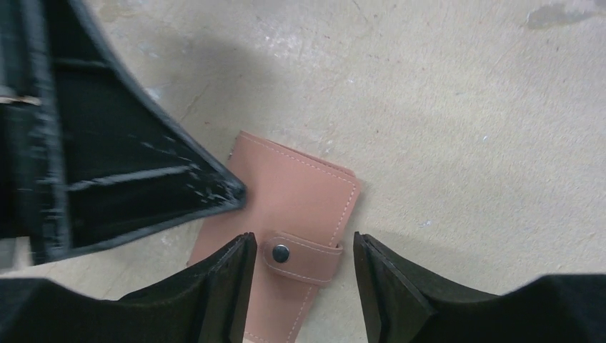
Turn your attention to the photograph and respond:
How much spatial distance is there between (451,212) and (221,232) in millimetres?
134

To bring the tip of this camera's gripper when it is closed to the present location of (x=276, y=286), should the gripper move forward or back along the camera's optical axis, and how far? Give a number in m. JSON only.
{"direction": "forward", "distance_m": 0.028}

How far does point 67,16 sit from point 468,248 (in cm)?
20.6

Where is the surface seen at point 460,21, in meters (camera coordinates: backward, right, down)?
(-0.178, 0.088, -0.089)

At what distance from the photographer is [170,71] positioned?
0.656 feet

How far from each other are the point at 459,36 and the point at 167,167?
0.566ft

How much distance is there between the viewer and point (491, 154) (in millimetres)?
175

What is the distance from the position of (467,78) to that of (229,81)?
143 mm

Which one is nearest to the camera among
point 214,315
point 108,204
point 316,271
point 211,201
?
point 214,315

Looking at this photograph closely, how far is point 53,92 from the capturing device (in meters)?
0.09

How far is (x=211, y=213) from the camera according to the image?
0.15 meters

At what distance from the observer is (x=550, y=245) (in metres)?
0.17

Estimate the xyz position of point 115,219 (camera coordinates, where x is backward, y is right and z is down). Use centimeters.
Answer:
(-11.6, -7.3, 1.7)

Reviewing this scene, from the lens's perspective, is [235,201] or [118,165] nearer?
[118,165]

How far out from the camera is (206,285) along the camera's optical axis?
3.30 inches

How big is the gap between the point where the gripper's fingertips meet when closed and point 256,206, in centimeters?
4.3

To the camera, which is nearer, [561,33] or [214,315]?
[214,315]

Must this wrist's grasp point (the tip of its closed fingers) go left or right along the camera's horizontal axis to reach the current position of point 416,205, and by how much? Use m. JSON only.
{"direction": "right", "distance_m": 0.065}

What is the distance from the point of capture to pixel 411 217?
180 millimetres

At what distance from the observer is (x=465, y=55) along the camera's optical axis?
17.7 centimetres

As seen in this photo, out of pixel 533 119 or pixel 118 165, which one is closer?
pixel 118 165

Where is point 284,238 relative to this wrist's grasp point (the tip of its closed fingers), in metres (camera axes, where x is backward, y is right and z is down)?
(-0.022, -0.010, -0.002)

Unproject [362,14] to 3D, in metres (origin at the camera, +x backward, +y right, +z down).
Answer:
(-0.185, 0.033, -0.096)

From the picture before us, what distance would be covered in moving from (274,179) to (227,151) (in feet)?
0.14

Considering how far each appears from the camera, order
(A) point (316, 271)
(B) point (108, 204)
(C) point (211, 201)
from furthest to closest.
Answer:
(A) point (316, 271), (C) point (211, 201), (B) point (108, 204)

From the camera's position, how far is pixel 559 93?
171 mm

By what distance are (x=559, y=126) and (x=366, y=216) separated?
0.389 ft
